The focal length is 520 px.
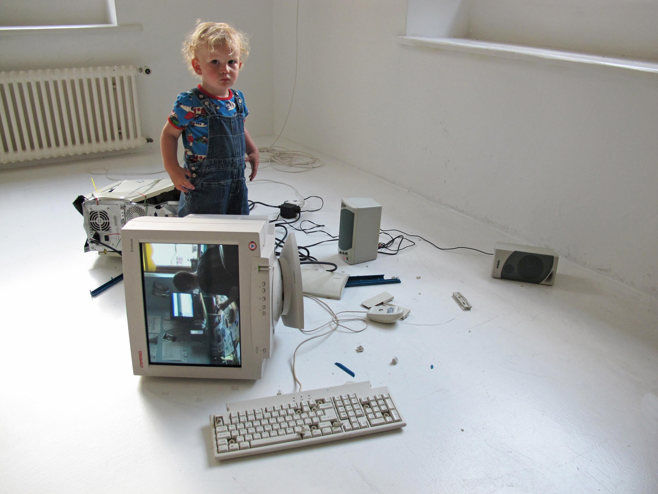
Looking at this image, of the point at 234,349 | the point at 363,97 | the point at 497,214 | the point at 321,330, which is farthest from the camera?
the point at 363,97

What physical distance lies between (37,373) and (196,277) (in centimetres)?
64

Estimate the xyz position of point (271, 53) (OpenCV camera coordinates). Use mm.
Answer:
(-454, -1527, 4105)

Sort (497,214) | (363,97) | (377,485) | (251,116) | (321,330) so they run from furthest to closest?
1. (251,116)
2. (363,97)
3. (497,214)
4. (321,330)
5. (377,485)

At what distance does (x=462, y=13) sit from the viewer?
3078 millimetres

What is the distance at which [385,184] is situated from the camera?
332 centimetres

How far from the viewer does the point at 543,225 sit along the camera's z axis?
8.16ft

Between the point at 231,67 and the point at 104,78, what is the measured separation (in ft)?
6.26

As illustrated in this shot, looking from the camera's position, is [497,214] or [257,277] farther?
[497,214]

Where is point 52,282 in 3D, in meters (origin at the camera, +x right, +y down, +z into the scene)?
(-1.09, 0.14, 2.06)

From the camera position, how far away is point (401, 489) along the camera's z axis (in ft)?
4.13

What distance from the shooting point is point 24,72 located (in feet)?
10.1

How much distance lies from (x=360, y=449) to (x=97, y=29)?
3129mm

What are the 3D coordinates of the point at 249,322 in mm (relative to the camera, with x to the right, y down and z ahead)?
(-223, 212, 1457)

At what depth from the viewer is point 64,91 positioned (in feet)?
11.0

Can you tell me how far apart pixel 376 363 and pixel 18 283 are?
1433 millimetres

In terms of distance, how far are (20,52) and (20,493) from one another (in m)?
2.85

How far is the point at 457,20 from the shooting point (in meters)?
3.08

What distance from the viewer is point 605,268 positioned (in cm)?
229

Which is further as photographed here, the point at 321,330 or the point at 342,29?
the point at 342,29

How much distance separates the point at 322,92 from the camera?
3760 mm

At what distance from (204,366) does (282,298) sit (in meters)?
0.31

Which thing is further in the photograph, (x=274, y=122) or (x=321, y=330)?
(x=274, y=122)
